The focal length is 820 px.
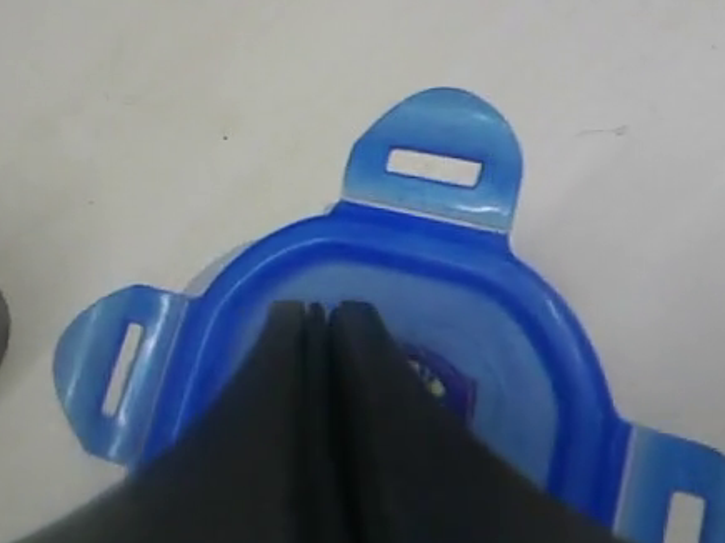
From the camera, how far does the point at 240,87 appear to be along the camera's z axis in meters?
0.39

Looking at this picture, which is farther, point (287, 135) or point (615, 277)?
point (287, 135)

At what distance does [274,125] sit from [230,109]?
0.083 ft

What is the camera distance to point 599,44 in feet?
1.13

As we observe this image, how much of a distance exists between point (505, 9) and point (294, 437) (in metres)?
0.32

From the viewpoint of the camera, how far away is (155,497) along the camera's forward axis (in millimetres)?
67

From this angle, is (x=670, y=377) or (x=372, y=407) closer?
(x=372, y=407)

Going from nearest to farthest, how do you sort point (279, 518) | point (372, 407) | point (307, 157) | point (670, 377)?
point (279, 518), point (372, 407), point (670, 377), point (307, 157)

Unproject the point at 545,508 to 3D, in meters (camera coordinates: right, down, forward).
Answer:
(0.014, 0.019, 0.069)

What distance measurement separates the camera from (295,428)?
8.2 centimetres

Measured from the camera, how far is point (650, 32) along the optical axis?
34.0 centimetres

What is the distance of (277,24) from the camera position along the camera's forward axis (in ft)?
1.28

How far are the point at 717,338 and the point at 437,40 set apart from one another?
169mm

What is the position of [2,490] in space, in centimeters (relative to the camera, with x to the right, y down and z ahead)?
(-16.5, 9.9, 38.7)

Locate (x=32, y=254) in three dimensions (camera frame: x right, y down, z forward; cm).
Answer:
(-16.4, -0.9, 40.6)

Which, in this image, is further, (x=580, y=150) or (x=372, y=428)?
(x=580, y=150)

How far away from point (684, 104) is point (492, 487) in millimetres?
297

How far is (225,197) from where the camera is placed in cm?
38.2

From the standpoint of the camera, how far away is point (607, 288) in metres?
0.33

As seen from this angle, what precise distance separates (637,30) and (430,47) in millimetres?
88

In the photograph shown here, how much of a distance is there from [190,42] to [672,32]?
225 mm

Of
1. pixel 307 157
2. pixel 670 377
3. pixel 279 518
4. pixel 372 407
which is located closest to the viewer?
pixel 279 518

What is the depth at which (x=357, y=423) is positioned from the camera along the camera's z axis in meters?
0.08
